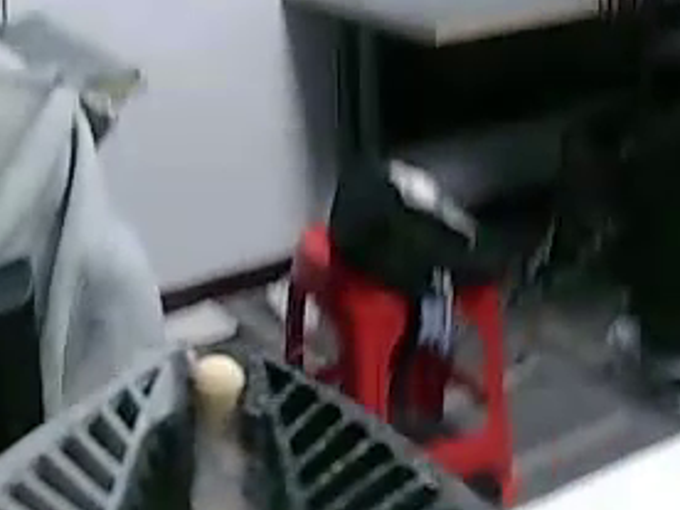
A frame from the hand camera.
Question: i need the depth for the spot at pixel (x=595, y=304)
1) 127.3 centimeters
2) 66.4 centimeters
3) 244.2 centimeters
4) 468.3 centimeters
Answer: 3)

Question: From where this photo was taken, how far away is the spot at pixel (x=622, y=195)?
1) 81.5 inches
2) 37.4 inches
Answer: 1)

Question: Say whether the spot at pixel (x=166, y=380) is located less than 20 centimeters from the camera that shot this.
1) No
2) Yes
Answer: 2)

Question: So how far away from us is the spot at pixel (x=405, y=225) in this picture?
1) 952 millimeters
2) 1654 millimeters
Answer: 2)

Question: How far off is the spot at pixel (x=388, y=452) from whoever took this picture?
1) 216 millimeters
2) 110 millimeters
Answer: 2)

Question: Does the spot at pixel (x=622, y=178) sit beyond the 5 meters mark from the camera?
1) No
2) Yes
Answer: 1)

